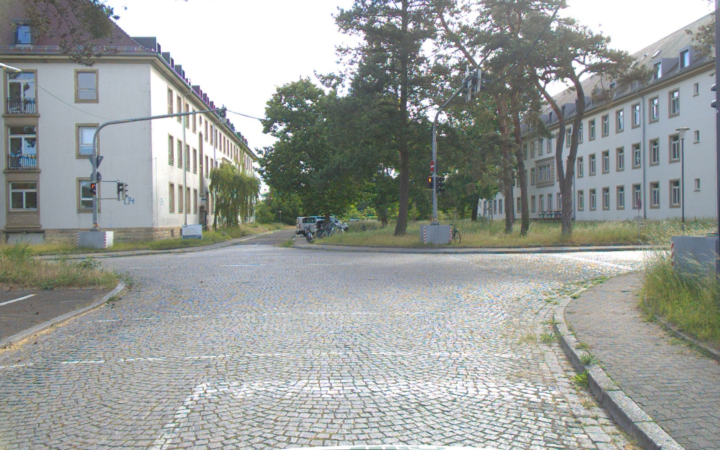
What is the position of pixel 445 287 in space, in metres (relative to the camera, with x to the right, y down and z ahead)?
(1.76, 1.39, 13.41)

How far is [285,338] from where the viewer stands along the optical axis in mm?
7683

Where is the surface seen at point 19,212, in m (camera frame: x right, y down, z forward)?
(-22.97, -0.57, 40.19)

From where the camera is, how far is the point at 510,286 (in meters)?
13.6

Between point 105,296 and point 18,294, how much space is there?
1788mm

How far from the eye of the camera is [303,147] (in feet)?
157

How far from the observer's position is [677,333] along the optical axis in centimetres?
742

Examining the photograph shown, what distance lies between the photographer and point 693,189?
46800 mm

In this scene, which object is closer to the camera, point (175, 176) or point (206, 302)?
point (206, 302)

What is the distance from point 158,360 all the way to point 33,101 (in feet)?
147

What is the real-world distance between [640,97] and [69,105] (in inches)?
1833

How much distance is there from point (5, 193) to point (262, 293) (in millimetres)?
35326

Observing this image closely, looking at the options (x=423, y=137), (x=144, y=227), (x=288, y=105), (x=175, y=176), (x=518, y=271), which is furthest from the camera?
(x=288, y=105)

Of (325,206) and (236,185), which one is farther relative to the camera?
(236,185)

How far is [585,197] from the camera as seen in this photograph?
65.6 metres

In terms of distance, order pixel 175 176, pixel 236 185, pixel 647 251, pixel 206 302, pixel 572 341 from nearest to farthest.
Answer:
pixel 572 341 < pixel 647 251 < pixel 206 302 < pixel 175 176 < pixel 236 185

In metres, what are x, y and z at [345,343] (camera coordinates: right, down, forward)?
(-0.25, 1.43, 7.42)

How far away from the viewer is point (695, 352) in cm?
647

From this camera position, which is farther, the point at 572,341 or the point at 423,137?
the point at 423,137

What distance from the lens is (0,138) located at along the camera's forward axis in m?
40.0

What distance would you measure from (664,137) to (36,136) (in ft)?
158

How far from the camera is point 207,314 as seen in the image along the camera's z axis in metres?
9.92

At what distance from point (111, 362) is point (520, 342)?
4.90m
